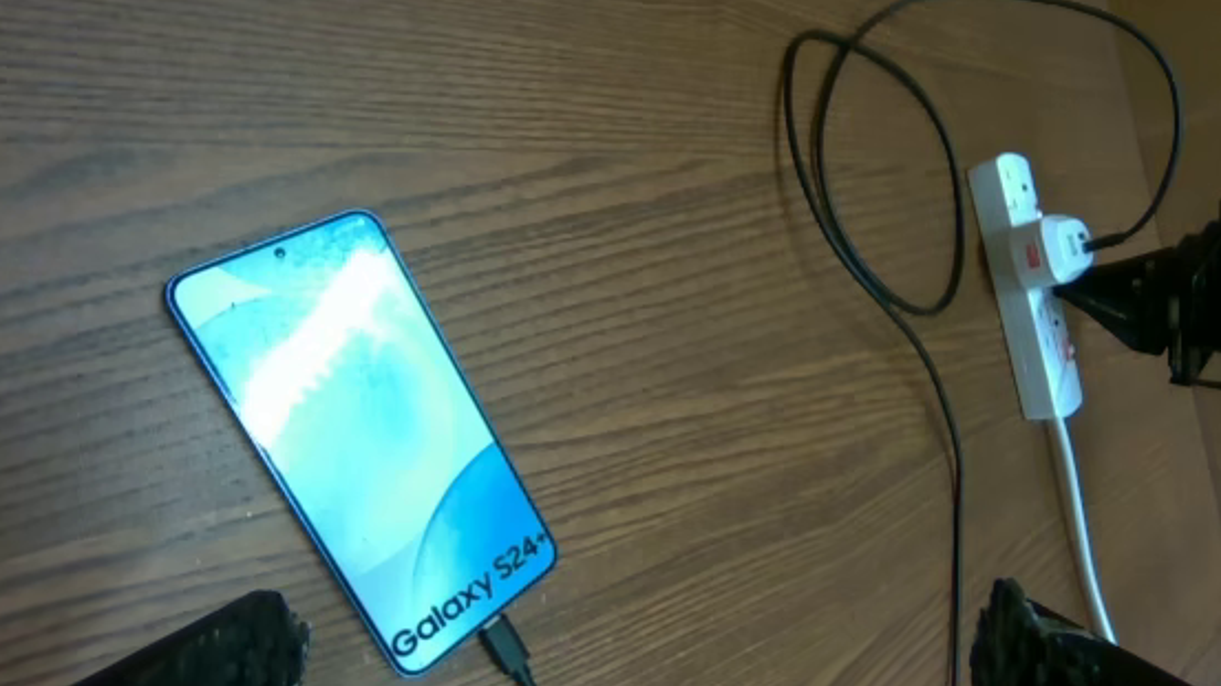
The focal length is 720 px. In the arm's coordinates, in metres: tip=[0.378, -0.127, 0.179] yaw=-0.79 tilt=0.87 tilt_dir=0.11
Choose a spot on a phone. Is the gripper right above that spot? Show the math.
Phone: at (301, 314)
Spot straight below the gripper: (307, 550)
Error right in the picture ≈ -0.011 m
Error up in the picture ≈ 0.080 m
Picture right, in the arm's axes = (cos(yaw), sin(yaw)) = (cos(-0.79), sin(-0.79)) = (0.704, -0.710)
Picture up, in the arm's axes = (-sin(yaw), cos(yaw)) = (0.710, 0.704)
Move = error right × picture right + error up × picture up = -0.011 × (0.704, -0.710) + 0.080 × (0.710, 0.704) = (0.049, 0.064) m
Target = tip + move = (0.378, -0.127) + (0.049, 0.064) = (0.427, -0.063) m
Length of the move = √(0.049² + 0.064²) = 0.081 m
Lined up (within 0.02 m)? 0.081 ≥ 0.02, so no
